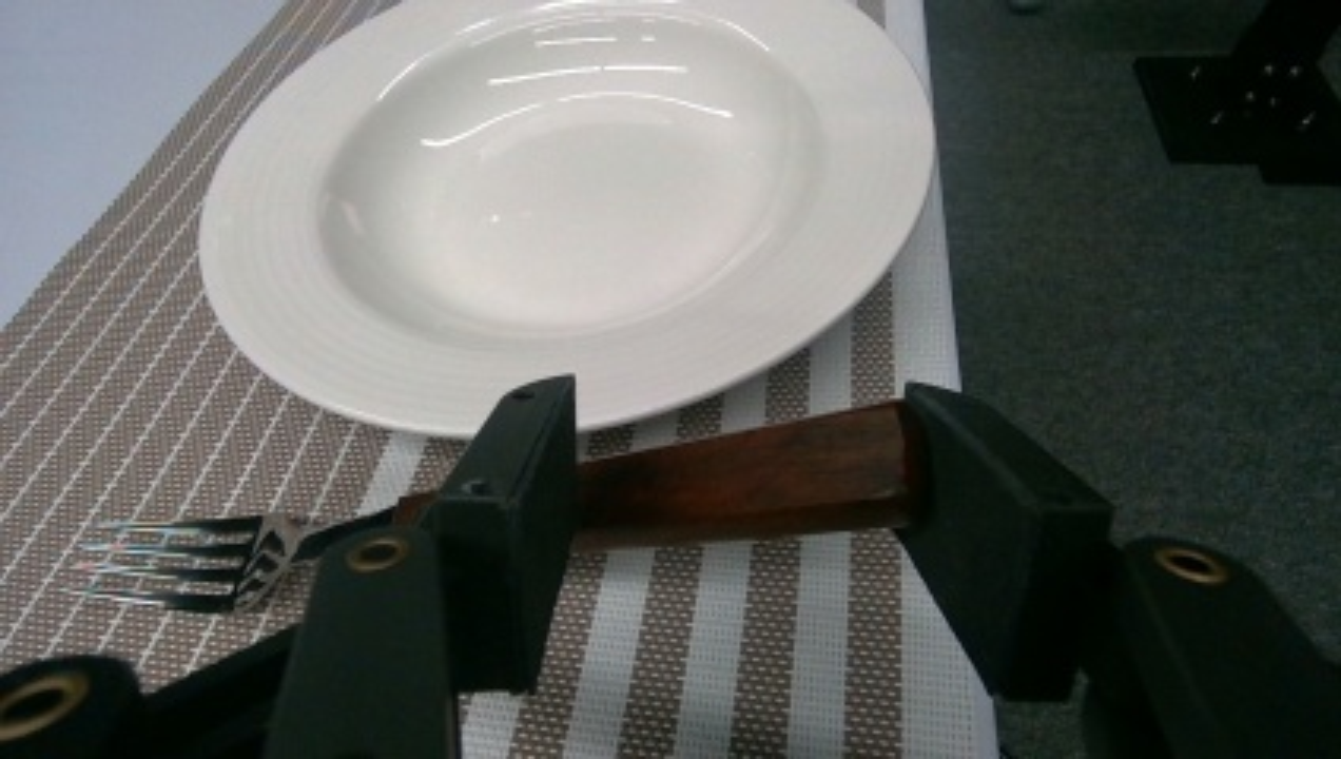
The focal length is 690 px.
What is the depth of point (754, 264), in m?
0.186
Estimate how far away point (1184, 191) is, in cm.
128.8
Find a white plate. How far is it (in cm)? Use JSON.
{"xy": [593, 191], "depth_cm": 23.2}
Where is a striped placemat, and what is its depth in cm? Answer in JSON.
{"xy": [729, 646], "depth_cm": 15.1}
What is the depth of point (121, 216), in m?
0.256
